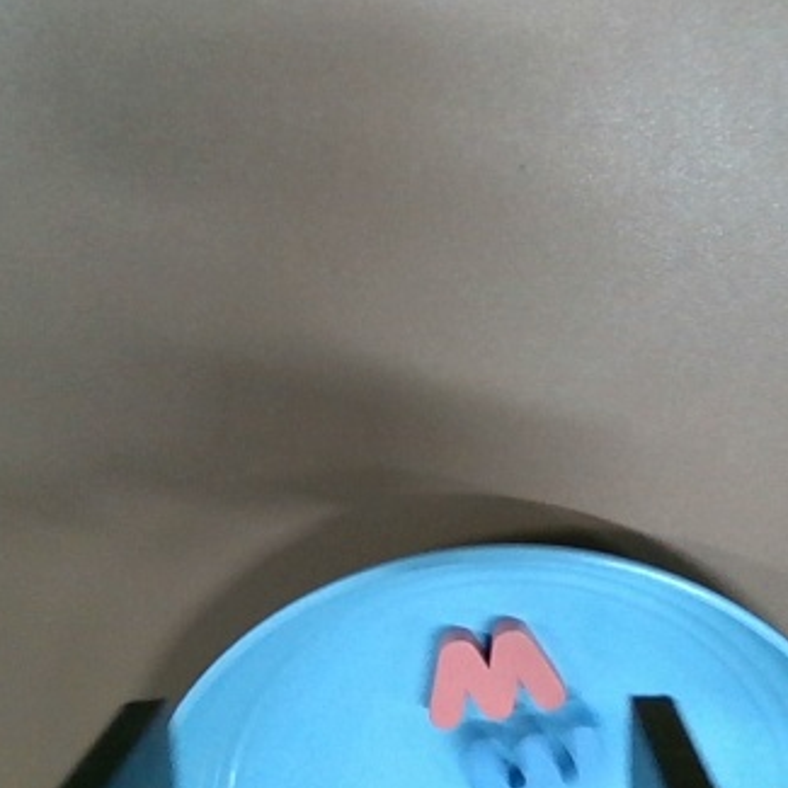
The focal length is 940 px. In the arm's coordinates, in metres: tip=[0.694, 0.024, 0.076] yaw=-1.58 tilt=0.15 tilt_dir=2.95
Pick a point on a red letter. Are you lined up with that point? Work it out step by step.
Red letter: pixel (515, 667)
Going straight down, the gripper lands at: (422, 569)
Error right in the picture: about 0.022 m
Error up in the picture: about -0.034 m
Picture right, in the arm's axes = (cos(yaw), sin(yaw)) = (cos(-1.58), sin(-1.58)) = (-0.009, -1.000)
Picture up, in the arm's axes = (-sin(yaw), cos(yaw)) = (1.000, -0.009)
Move = error right * picture right + error up * picture up = 0.022 * (-0.009, -1.000) + (-0.034) * (1.000, -0.009) = (-0.034, -0.022) m
Target = tip + move = (0.694, 0.024) + (-0.034, -0.022) = (0.660, 0.002) m
Length of the move = sqrt((-0.034)^2 + (-0.022)^2) = 0.040 m
Lined up (within 0.02 m)? 0.040 >= 0.02, so no
